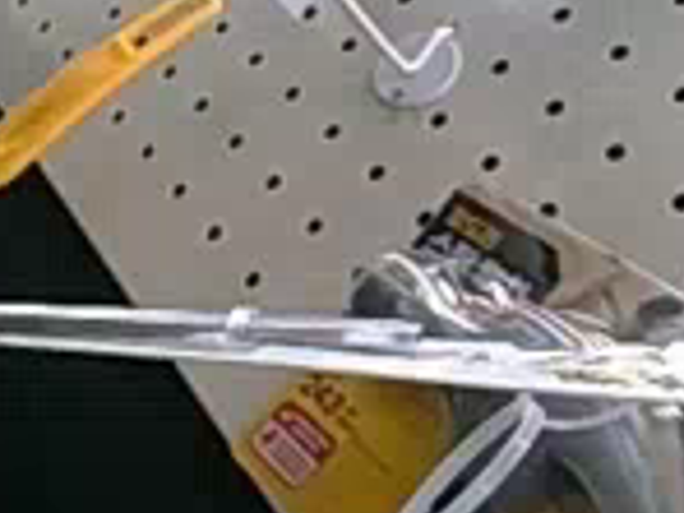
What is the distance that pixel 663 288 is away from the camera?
8.54 inches

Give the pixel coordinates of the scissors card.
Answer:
(348, 353)

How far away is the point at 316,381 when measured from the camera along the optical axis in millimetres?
245

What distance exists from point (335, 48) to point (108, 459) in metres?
0.181

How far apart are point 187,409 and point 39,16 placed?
240 mm

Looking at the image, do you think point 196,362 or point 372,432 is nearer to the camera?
point 372,432

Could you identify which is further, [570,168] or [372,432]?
[570,168]

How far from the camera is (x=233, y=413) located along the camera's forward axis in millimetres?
334

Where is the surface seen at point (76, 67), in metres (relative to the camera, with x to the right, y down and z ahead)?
(-0.081, -0.058, 0.306)

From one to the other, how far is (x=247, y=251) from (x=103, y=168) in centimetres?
9.1

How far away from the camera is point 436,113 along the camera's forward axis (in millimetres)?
366

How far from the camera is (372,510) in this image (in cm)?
21.9

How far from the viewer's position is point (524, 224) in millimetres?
241

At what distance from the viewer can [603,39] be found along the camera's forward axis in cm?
35.5

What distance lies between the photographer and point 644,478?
0.576 ft

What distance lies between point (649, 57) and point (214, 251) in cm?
16.6

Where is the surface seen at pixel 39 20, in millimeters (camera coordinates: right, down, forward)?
(-147, -114, 487)
